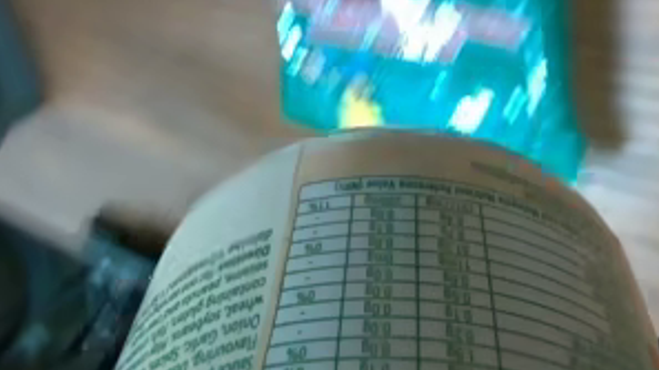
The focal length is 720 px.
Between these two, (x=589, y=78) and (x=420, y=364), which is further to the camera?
(x=589, y=78)

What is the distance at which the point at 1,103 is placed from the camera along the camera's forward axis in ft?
1.64

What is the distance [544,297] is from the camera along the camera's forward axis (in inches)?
2.92

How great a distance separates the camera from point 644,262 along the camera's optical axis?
25.2 centimetres

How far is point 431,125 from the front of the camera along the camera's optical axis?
25.4 cm

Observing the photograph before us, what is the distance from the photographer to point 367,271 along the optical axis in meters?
0.07

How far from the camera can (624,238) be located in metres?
0.25

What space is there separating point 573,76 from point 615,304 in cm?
16.5

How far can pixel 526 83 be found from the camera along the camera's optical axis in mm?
216

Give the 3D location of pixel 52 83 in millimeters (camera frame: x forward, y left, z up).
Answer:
(498, 186, 70)

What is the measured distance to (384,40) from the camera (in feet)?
0.81

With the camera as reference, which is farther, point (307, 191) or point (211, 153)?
point (211, 153)

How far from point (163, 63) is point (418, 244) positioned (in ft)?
1.12

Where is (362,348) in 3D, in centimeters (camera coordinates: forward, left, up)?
(6.7, -0.3, -1.5)

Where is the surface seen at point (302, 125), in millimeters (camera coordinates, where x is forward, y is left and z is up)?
(311, 11, 26)

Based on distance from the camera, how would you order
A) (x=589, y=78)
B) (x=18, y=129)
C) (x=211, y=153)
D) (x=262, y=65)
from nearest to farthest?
(x=589, y=78) → (x=262, y=65) → (x=211, y=153) → (x=18, y=129)

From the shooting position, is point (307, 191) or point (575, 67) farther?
point (575, 67)

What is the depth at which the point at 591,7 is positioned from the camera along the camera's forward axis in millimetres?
212

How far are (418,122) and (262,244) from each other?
182 mm

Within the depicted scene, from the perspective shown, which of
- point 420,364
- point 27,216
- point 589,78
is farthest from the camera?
point 27,216
